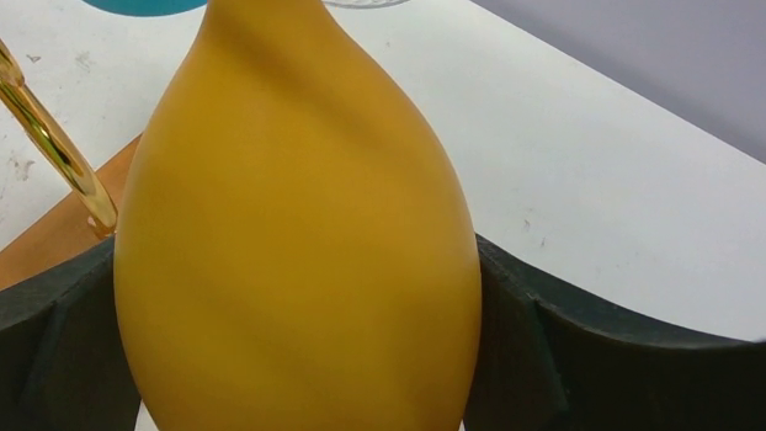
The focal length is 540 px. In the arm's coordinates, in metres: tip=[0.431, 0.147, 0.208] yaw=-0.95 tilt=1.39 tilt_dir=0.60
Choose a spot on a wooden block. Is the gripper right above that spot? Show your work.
Wooden block: pixel (59, 235)
Spot straight below the gripper: (300, 232)
Gap right in the image ≈ -0.137 m
Gap up in the image ≈ 0.067 m
Image right, in the arm's axes = (cos(yaw), sin(yaw)) = (cos(-0.95), sin(-0.95)) = (0.582, -0.813)
Image up, in the arm's axes = (-sin(yaw), cos(yaw)) = (0.813, 0.582)
Move = gap right · image right + gap up · image up = -0.137 · (0.582, -0.813) + 0.067 · (0.813, 0.582) = (-0.025, 0.150) m
New position = tip + move = (0.431, 0.147) + (-0.025, 0.150) = (0.406, 0.297) m
Distance to move = √((-0.025)² + 0.150²) = 0.152 m
Lined up (within 0.02 m)? 0.152 ≥ 0.02, so no
